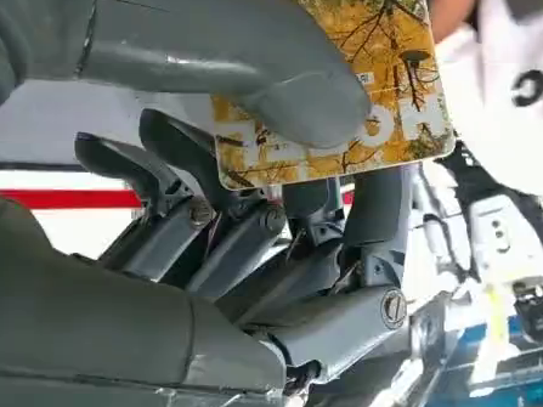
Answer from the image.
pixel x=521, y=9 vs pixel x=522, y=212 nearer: pixel x=521, y=9
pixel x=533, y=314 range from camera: 2.07 m
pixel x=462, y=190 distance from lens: 2.17 m
